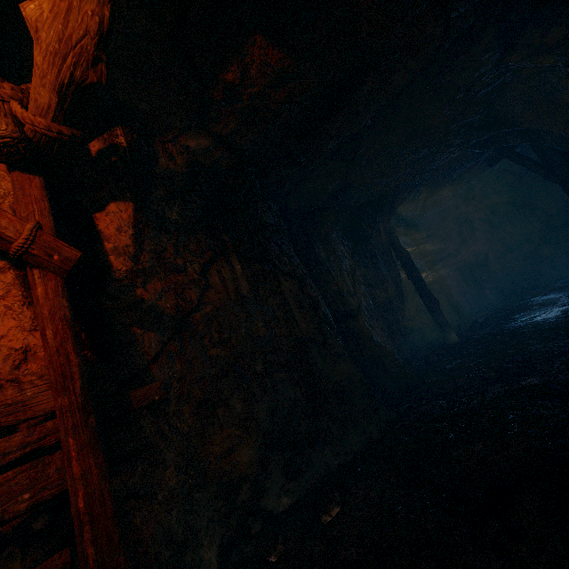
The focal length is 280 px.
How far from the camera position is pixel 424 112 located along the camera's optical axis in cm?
527

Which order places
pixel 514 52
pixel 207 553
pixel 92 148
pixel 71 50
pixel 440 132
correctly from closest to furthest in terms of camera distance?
pixel 71 50, pixel 207 553, pixel 92 148, pixel 514 52, pixel 440 132

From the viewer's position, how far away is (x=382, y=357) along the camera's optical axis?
5.54m

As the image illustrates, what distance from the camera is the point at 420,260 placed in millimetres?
12969

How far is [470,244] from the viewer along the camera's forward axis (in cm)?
1203

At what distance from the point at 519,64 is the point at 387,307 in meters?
5.60

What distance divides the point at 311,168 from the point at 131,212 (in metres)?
3.56

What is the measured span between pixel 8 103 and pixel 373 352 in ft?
19.0

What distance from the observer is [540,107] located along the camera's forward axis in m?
5.77

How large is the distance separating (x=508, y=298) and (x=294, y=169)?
10.9 meters

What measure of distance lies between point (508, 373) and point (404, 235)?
7.41 m

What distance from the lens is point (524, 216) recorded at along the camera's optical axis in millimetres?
10883

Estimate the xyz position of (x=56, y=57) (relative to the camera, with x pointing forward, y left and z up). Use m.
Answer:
(1.77, 1.42, 1.41)

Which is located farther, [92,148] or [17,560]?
[92,148]

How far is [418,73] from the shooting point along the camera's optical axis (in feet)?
14.2

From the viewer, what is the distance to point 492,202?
1129cm

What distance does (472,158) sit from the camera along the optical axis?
841 cm

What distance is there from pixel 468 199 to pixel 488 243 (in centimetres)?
196

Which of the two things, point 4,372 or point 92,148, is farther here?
point 92,148

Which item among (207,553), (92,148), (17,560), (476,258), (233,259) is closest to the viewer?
(17,560)

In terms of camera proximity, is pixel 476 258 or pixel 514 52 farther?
pixel 476 258

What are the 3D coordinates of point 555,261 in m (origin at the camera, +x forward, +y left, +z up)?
(10.58, -10.07, 0.84)

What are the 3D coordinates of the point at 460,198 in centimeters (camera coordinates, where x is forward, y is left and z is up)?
(1177, -726, 355)
